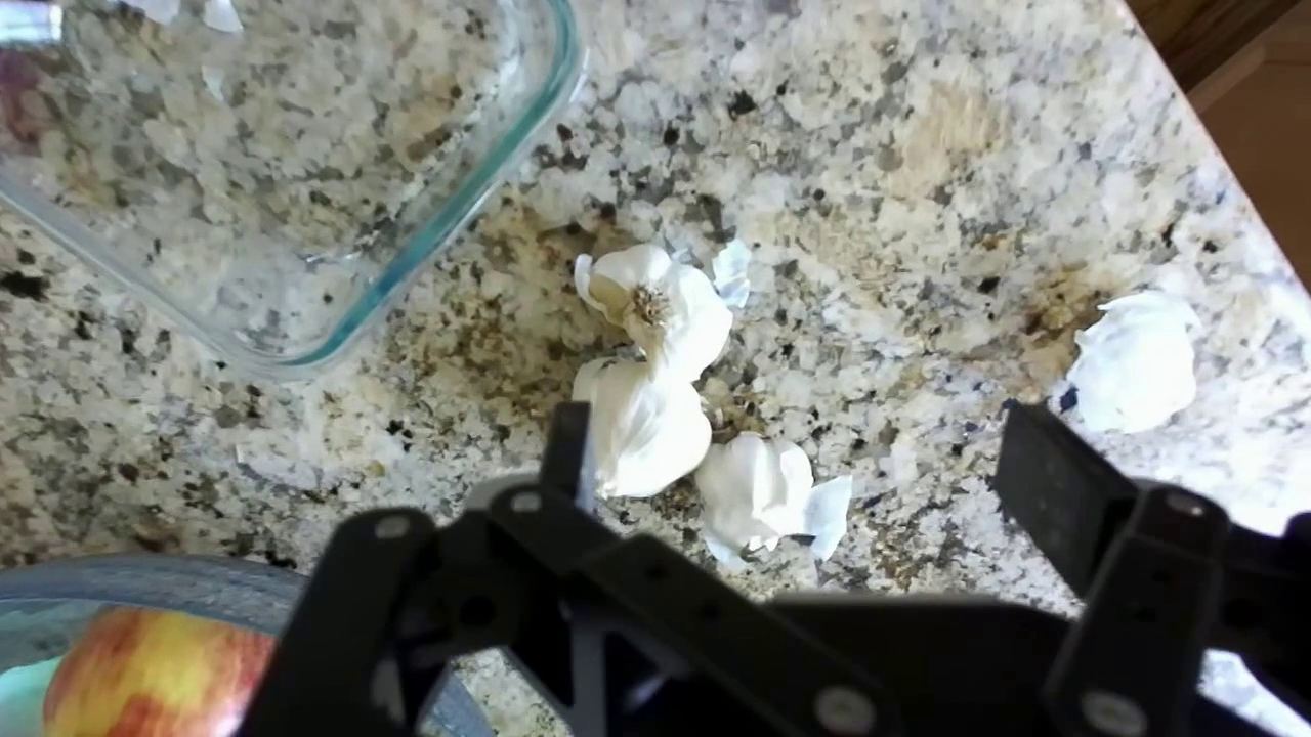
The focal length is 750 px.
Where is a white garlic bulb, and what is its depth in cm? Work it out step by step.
Pixel: (652, 295)
Opposite edges: (609, 254), (718, 356)
Span in pixels = sqrt((718 - 609)^2 + (356 - 254)^2) = 149 px
Actual span: about 5.6 cm
Distance from the camera = focal length * actual span / span in pixels = 750 * 5.6 / 149 = 28.2 cm
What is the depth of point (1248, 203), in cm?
30.5
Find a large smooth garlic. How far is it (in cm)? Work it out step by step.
Pixel: (1131, 372)
Opposite edges: (1128, 432), (1137, 294)
Span in pixels = sqrt((1137 - 1128)^2 + (432 - 294)^2) = 138 px
Actual span: about 5.7 cm
Distance from the camera = focal length * actual span / span in pixels = 750 * 5.7 / 138 = 31.0 cm
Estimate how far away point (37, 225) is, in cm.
28.7
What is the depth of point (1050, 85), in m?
0.280
